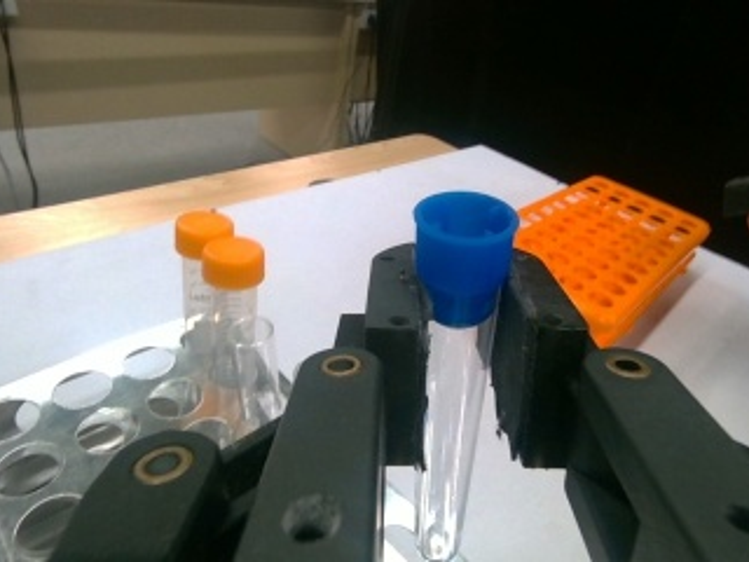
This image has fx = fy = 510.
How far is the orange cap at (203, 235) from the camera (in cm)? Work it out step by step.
Physical size: about 1.9 cm
Opposite edges: (176, 235), (232, 235)
Size in pixels = 232 - 176 = 56 px
Depth = focal length * physical size / size in pixels = 510 * 1.9 / 56 = 17.3 cm
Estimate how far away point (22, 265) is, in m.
0.339
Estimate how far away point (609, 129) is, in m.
1.153
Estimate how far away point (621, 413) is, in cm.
6.4
